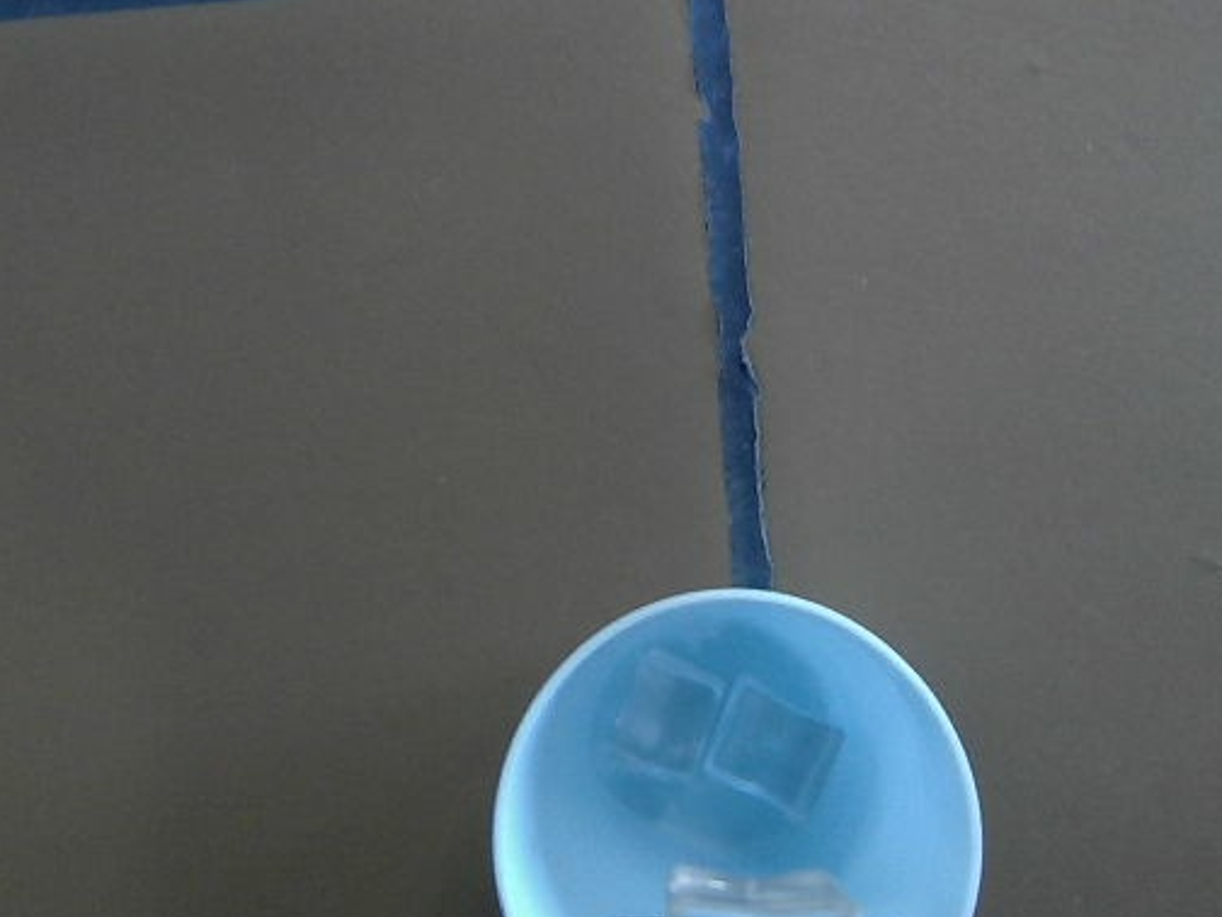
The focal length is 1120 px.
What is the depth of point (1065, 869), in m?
0.254
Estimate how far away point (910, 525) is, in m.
0.264
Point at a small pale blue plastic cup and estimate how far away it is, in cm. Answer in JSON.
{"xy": [743, 733], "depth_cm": 24.7}
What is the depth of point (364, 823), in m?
0.260
